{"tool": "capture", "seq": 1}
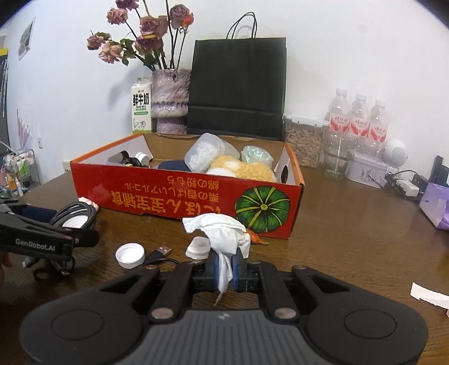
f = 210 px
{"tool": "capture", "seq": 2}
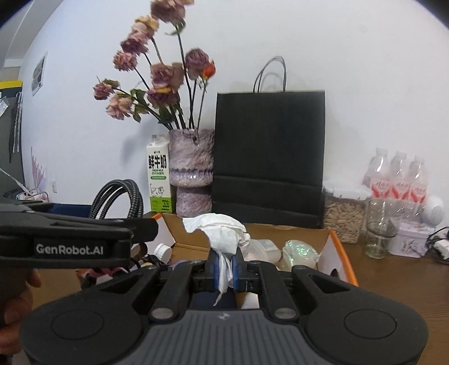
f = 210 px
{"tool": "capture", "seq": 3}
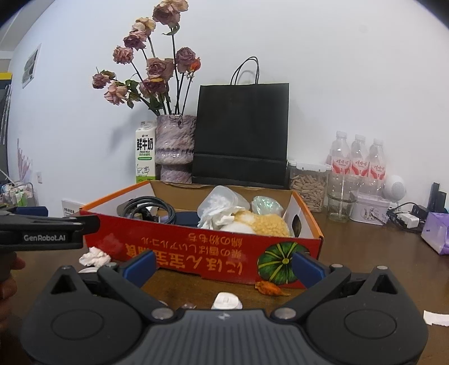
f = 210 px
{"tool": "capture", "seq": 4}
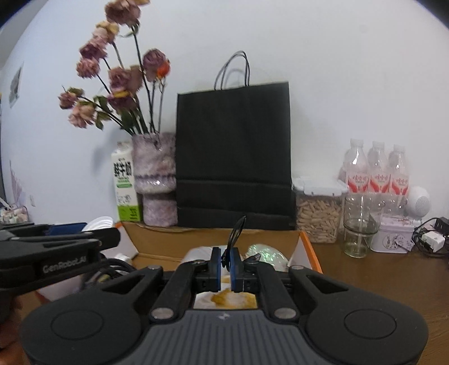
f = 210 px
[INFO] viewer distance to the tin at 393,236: 32 centimeters
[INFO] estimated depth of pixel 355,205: 37 centimeters
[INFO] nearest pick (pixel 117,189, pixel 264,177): Pixel 264,177
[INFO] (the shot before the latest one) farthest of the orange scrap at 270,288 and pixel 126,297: The orange scrap at 270,288
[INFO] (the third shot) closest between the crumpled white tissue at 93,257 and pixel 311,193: The crumpled white tissue at 93,257
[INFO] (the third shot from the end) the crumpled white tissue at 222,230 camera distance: 14 centimeters
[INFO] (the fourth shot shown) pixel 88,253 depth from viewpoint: 11 centimeters
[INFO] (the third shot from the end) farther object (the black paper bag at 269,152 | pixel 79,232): The black paper bag at 269,152
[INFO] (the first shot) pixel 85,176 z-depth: 25 centimeters
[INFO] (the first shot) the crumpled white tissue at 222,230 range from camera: 14 centimeters
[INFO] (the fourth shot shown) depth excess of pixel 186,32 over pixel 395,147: 9 centimeters
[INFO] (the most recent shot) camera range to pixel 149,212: 52 centimeters
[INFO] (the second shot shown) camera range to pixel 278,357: 4 centimeters
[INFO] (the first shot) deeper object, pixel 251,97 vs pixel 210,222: Pixel 251,97
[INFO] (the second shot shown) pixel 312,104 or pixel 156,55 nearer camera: Pixel 312,104
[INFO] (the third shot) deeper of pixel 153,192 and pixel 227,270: Pixel 153,192
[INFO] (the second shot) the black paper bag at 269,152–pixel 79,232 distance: 40 centimeters
